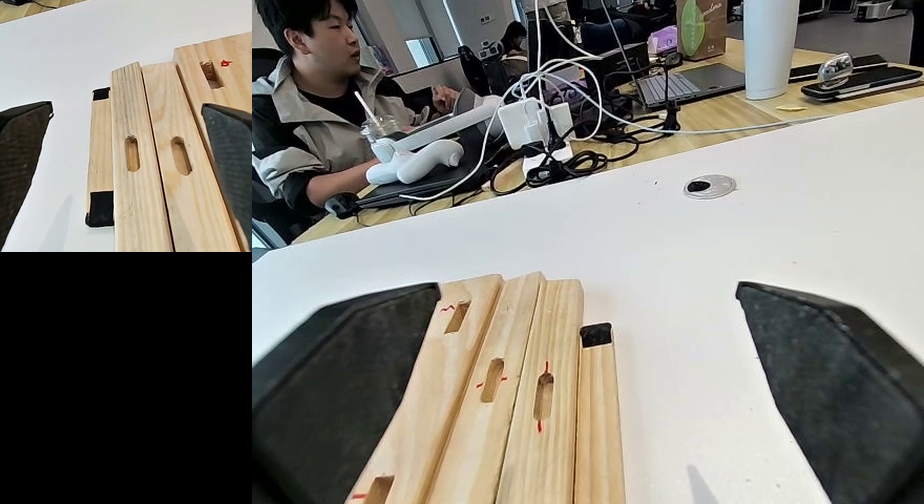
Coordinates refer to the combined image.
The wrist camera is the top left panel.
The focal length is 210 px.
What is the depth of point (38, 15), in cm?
42.7
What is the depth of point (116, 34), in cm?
32.1
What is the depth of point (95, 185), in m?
0.164
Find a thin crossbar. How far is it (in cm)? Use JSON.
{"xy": [101, 159], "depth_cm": 17.4}
